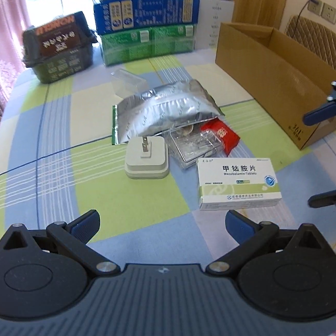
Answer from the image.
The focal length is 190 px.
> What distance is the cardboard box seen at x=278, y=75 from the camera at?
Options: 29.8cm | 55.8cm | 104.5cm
29.8cm
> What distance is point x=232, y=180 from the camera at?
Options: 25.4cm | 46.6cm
25.4cm
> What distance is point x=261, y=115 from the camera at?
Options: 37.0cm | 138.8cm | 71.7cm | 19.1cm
37.0cm
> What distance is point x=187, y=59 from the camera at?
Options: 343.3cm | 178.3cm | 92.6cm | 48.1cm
48.1cm
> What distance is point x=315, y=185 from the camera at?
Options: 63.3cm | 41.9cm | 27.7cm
27.7cm
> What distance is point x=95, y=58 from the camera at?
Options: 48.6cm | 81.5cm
48.6cm
